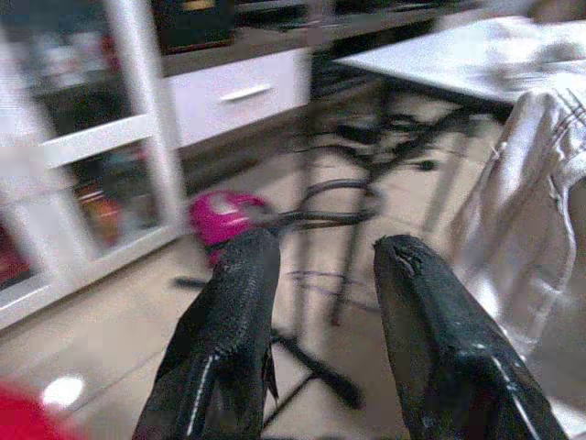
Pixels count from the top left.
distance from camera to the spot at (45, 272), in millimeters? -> Close to 960 mm.
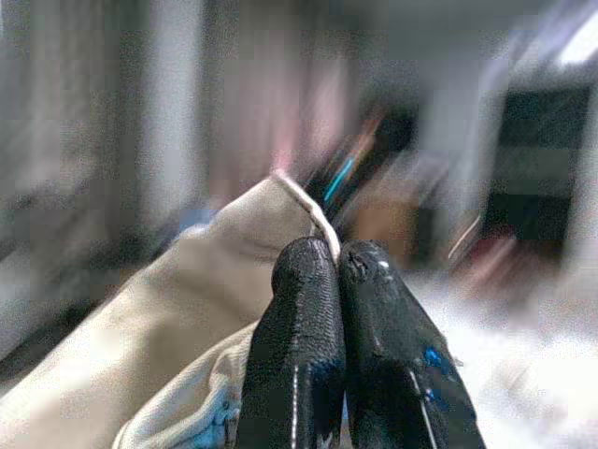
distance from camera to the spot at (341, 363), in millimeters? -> Close to 61 mm.
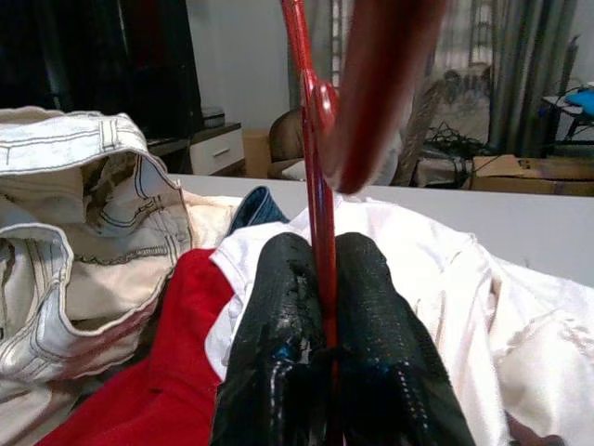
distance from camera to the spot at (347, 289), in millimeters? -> Close to 72 mm.
